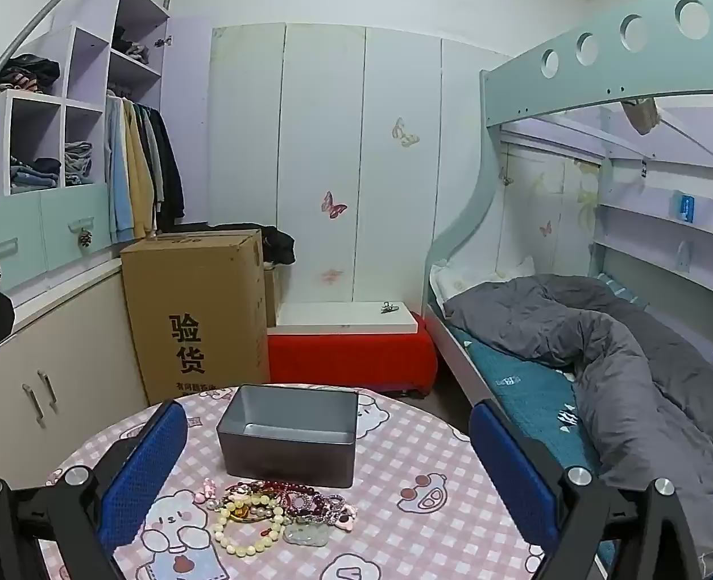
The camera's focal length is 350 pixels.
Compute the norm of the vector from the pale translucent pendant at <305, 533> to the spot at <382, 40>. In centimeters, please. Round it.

Looks like 188 cm.

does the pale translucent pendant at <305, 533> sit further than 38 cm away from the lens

No

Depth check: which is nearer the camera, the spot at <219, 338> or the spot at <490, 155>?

That's the spot at <219, 338>.

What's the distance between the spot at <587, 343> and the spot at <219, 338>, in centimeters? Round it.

Somewhere around 121 cm.

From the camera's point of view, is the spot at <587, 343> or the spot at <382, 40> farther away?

That would be the spot at <382, 40>.

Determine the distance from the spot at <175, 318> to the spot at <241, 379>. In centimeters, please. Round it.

My estimate is 31 cm.

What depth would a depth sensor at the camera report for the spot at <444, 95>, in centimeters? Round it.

Maybe 154 cm.

